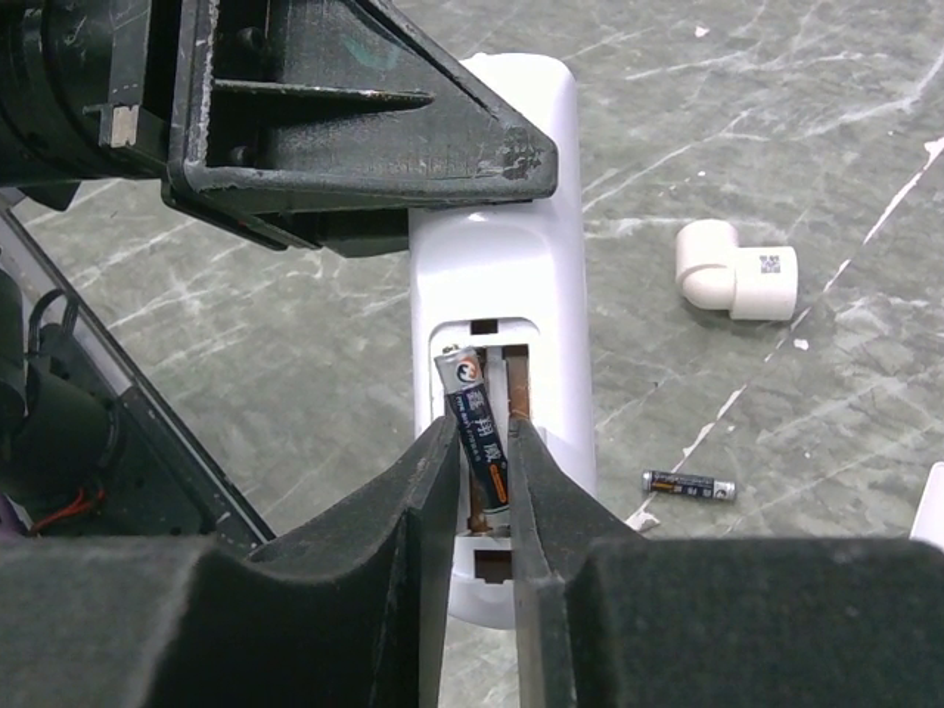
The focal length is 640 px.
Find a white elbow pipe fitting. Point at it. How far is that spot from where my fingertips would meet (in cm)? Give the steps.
Where the fingertips would meet: at (480, 431), depth ≈ 14.9 cm
White elbow pipe fitting: at (735, 279), depth ≈ 31.8 cm
Ahead = object depth - fingertip depth = 31.8 - 14.9 = 16.9 cm
Right of the fingertips ≈ 12.0 cm
Down from the fingertips ≈ -5.4 cm
Total distance = √(ahead² + right² + down²) = √(16.9² + 12.0² + (-5.4)²) = 21.4 cm
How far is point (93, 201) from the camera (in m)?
0.478
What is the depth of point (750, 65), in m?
0.433
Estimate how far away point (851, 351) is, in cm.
32.5
